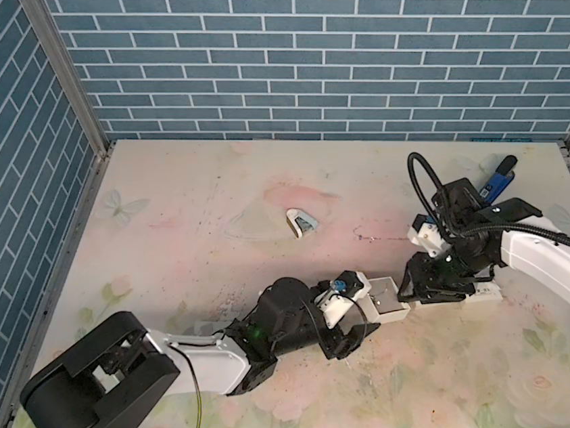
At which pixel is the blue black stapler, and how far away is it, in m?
(504, 175), 1.119 m
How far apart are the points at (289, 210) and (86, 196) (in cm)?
51.0
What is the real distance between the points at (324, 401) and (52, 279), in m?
0.630
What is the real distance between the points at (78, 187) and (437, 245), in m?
0.861
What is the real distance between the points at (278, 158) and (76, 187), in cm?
47.9
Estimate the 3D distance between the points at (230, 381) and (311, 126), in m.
0.734
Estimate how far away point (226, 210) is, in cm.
110.9
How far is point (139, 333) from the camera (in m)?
0.504
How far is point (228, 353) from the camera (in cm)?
62.2
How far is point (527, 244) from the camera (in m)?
0.598
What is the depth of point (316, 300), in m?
0.798
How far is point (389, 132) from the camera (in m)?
1.261
